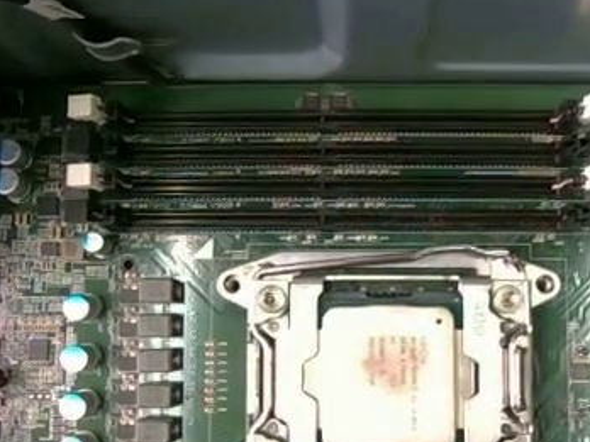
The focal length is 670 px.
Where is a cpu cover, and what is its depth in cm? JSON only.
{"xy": [285, 380], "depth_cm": 19.4}
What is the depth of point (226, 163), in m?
0.202
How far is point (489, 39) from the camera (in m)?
0.183
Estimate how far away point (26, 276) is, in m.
0.203
